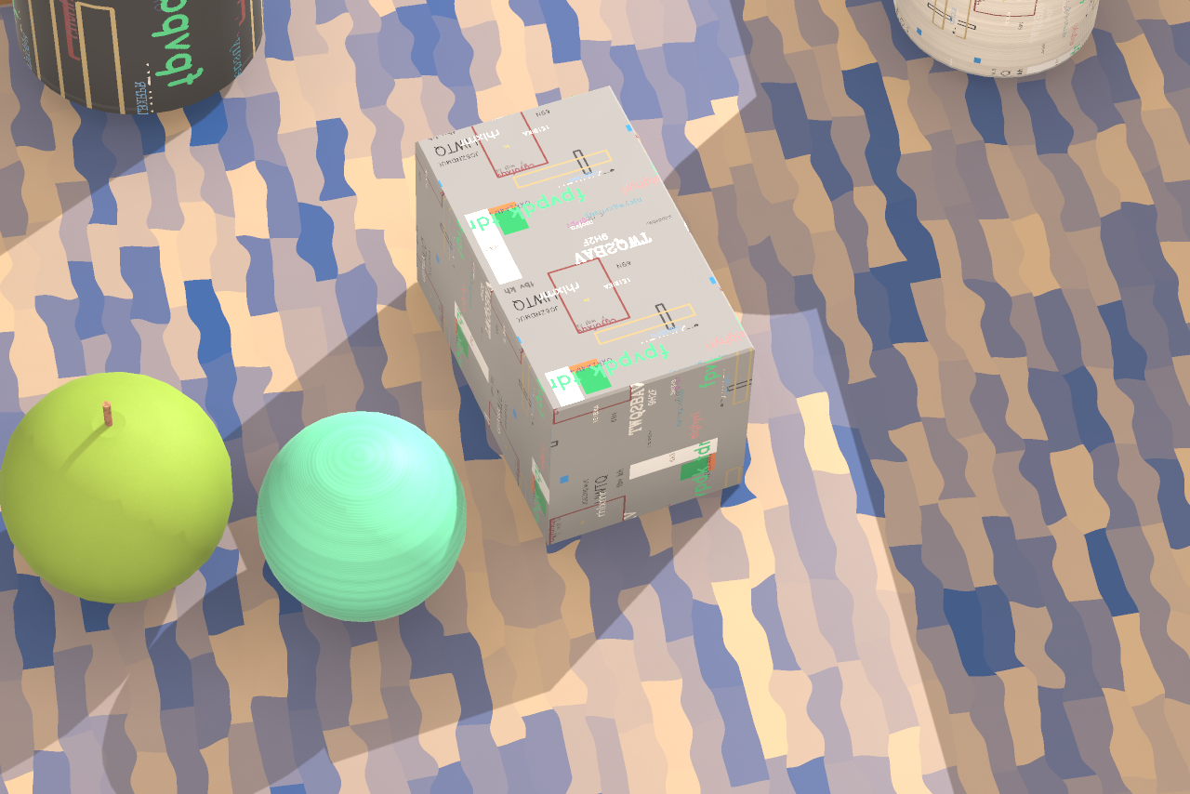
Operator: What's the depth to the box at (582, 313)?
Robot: About 1.24 m.
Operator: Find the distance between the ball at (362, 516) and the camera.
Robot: About 1.21 m.
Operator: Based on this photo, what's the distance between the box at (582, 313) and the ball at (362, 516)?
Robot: About 0.10 m.
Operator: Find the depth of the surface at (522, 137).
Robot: About 1.28 m.
